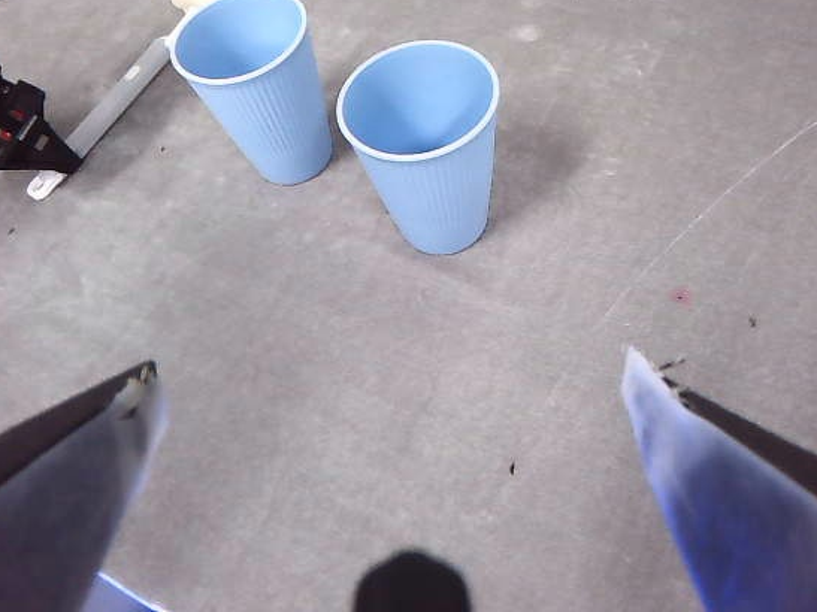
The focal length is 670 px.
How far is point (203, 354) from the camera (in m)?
0.40
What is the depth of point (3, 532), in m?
0.08
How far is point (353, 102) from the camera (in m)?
0.35
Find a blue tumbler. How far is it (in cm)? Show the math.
Pixel: (242, 48)
Endpoints: (203, 100), (318, 76)
Apparent size = √((318 - 203)² + (100 - 76)²) = 117 px
Physical size ≈ 6.9 cm
Distance = focal length · physical size / apparent size = 670 · 6.9 / 117 = 39.5 cm
